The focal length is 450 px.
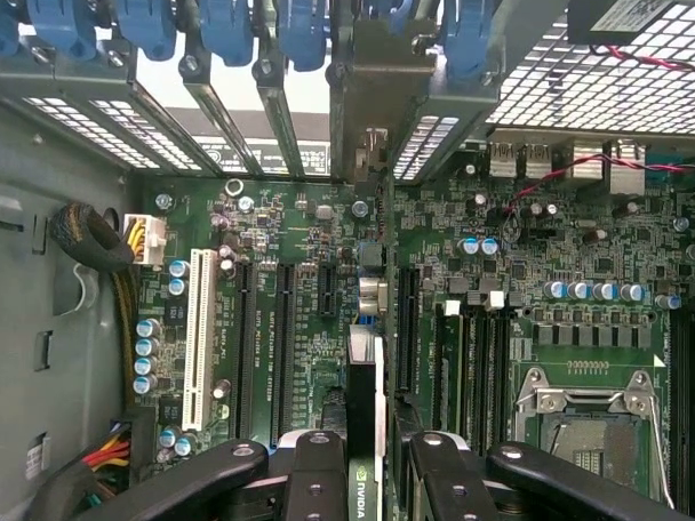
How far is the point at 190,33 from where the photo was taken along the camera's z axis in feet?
0.391

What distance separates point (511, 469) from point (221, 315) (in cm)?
16.4

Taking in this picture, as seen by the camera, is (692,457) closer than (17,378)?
No

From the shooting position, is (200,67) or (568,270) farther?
(568,270)

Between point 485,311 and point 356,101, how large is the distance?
0.132 metres

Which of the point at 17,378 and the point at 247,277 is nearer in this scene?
the point at 17,378

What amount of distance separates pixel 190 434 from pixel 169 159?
13.3 centimetres

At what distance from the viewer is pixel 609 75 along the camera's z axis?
0.150m

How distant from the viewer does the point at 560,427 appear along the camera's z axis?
227mm

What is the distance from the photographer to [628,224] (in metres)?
0.237

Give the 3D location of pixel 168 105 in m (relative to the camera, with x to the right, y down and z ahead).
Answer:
(-0.057, -0.049, 0.142)

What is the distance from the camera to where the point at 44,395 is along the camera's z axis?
0.545ft

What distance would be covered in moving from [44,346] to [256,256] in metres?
0.098

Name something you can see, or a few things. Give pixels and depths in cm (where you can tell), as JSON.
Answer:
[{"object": "motherboard", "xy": [553, 249], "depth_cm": 23.4}, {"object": "gpu", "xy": [366, 397]}]

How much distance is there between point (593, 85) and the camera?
0.516 feet

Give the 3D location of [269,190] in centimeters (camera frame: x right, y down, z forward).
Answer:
(-4.0, -3.6, 23.1)

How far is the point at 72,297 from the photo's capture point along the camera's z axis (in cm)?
18.0

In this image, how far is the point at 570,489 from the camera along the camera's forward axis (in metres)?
0.087
